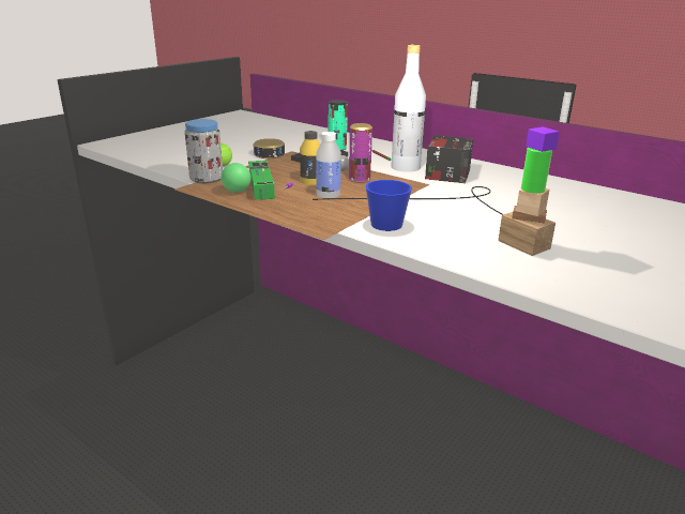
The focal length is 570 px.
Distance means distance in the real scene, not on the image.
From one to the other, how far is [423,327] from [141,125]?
113.6 centimetres

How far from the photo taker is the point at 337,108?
1.570m

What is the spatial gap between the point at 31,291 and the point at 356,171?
1731 millimetres

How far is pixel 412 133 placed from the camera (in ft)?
4.673

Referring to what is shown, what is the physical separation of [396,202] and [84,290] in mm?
1802

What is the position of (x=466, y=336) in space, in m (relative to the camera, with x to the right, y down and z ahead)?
(0.409, 0.264, 1.901)

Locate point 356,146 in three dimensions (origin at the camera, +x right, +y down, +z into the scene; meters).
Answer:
(0.034, -0.258, 1.341)

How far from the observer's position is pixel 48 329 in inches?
85.17

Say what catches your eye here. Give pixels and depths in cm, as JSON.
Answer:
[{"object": "can", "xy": [338, 121], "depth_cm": 158.6}, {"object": "bottle", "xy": [409, 117], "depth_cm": 140.6}, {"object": "box", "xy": [448, 159], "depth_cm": 138.0}, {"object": "cup", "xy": [387, 206], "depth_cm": 109.8}]

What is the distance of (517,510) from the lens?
1.467 meters

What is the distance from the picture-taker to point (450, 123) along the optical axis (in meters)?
1.670

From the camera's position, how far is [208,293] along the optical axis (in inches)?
87.58

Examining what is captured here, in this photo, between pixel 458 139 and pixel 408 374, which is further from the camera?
pixel 408 374

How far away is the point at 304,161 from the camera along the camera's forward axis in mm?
1346

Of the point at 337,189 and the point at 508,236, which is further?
the point at 337,189

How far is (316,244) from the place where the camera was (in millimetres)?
2192

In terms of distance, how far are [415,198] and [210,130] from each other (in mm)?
494
